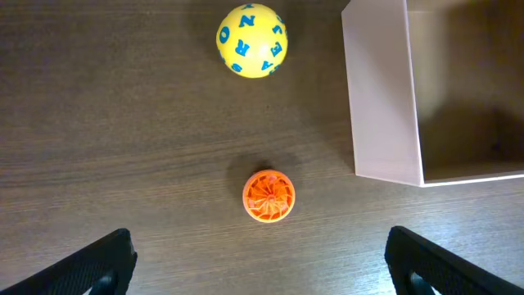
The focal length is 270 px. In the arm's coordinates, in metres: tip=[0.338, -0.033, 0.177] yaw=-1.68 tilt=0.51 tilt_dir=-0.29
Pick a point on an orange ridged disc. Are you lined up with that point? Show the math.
Orange ridged disc: at (268, 197)
Where the gripper would land: (244, 190)
Gap right in the image ≈ 0.023 m
Gap up in the image ≈ -0.006 m
Image right, in the arm's axes = (cos(yaw), sin(yaw)) = (cos(-1.68), sin(-1.68)) = (-0.109, -0.994)
Image up, in the arm's axes = (-sin(yaw), cos(yaw)) = (0.994, -0.109)
Move = gap right * image right + gap up * image up = 0.023 * (-0.109, -0.994) + (-0.006) * (0.994, -0.109) = (-0.008, -0.022) m
Target = tip + move = (0.338, -0.033) + (-0.008, -0.022) = (0.330, -0.055) m
Length of the move = sqrt((-0.008)^2 + (-0.022)^2) = 0.023 m
Lined up (within 0.02 m)? 0.023 >= 0.02, so no
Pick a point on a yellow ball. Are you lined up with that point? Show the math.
Yellow ball: at (251, 34)
Where the gripper would land: (244, 190)
Gap right in the image ≈ 0.002 m
Gap up in the image ≈ 0.136 m
Image right, in the arm's axes = (cos(yaw), sin(yaw)) = (cos(-1.68), sin(-1.68)) = (-0.109, -0.994)
Image up, in the arm's axes = (-sin(yaw), cos(yaw)) = (0.994, -0.109)
Move = gap right * image right + gap up * image up = 0.002 * (-0.109, -0.994) + 0.136 * (0.994, -0.109) = (0.135, -0.017) m
Target = tip + move = (0.338, -0.033) + (0.135, -0.017) = (0.473, -0.050) m
Length of the move = sqrt(0.135^2 + (-0.017)^2) = 0.136 m
Lined up (within 0.02 m)? 0.136 >= 0.02, so no
